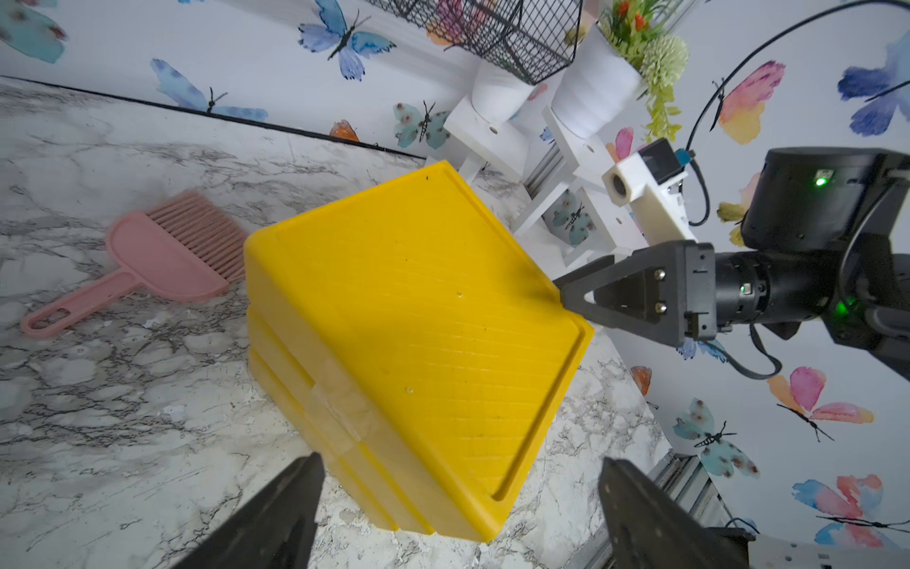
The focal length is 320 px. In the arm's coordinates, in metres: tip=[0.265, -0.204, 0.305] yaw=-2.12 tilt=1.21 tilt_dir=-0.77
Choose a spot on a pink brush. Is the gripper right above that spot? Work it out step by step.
Pink brush: at (175, 247)
Going straight down, the gripper lands at: (296, 533)
Error right in the picture ≈ -0.196 m
Error up in the picture ≈ 0.230 m
Picture right, in the arm's axes = (cos(yaw), sin(yaw)) = (cos(-2.12), sin(-2.12)) = (-0.522, -0.853)
Picture up, in the arm's axes = (-sin(yaw), cos(yaw)) = (0.853, -0.522)
Move = error right × picture right + error up × picture up = -0.196 × (-0.522, -0.853) + 0.230 × (0.853, -0.522) = (0.299, 0.047) m
Target = tip + move = (0.265, -0.204) + (0.299, 0.047) = (0.564, -0.157) m
Distance to move = √(0.299² + 0.047²) = 0.303 m
Lined up (within 0.02 m)? 0.303 ≥ 0.02, so no
